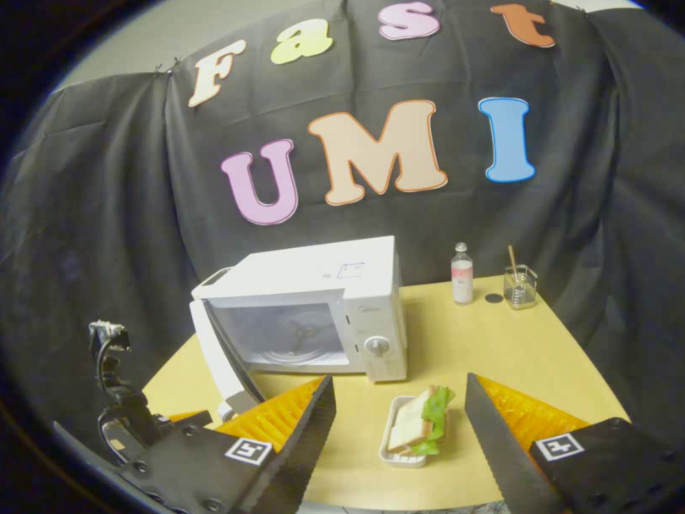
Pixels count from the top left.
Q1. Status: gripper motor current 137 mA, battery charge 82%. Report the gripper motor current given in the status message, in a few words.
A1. 137 mA

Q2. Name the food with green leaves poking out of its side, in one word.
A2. Sandwich

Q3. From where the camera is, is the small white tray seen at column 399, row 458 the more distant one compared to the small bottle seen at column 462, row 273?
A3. No.

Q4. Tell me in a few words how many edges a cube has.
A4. Twelve edges

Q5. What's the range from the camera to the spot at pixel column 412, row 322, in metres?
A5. 0.701

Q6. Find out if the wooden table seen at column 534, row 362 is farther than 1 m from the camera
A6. No.

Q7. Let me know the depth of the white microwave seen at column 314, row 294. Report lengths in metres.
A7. 0.474

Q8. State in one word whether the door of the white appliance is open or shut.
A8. Open

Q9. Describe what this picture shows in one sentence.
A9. A two-jawed gripper faces a light wooden table holding a white microwave, a sandwich in a white tray, a small bottle and a clear container, with colourful letters on a black curtain behind.

